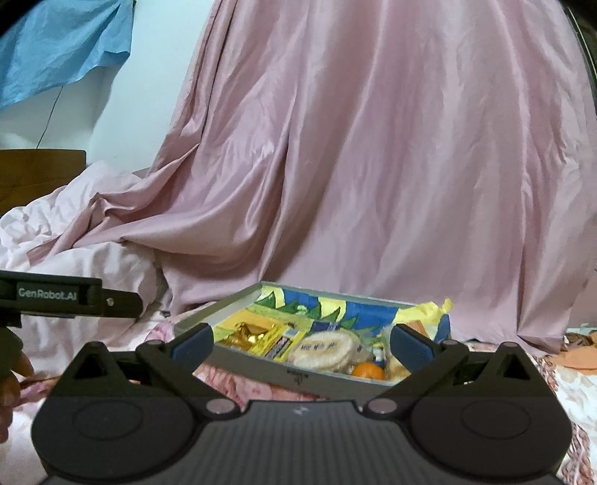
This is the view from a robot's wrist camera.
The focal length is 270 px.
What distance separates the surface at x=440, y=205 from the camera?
18.8 in
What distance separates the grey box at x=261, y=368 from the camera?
11.0 in
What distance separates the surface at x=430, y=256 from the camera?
20.3 in
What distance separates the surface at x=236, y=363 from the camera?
11.6 in
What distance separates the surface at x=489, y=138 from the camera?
16.4 in
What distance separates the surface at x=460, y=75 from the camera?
15.3 in
